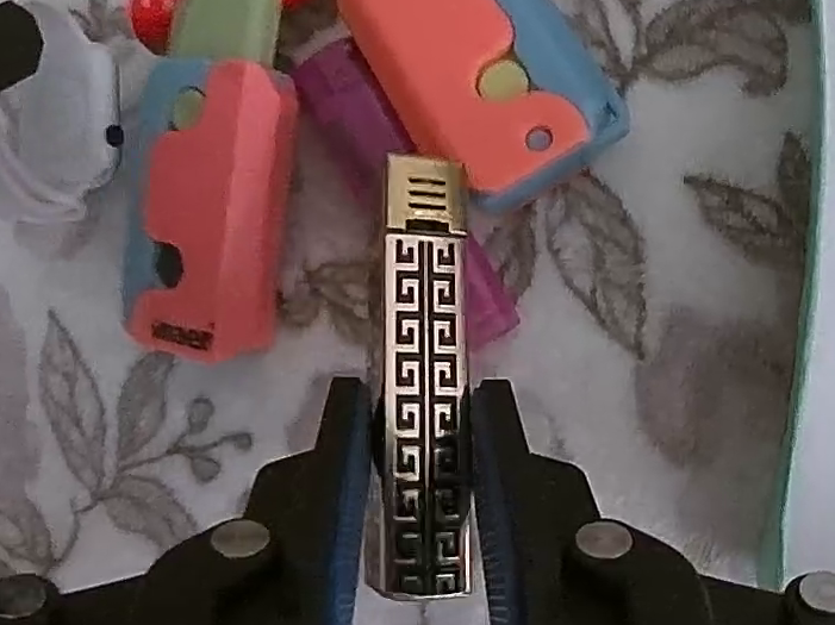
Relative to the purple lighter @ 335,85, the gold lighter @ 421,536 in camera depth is closer.
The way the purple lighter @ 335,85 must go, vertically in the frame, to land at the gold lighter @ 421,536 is down.
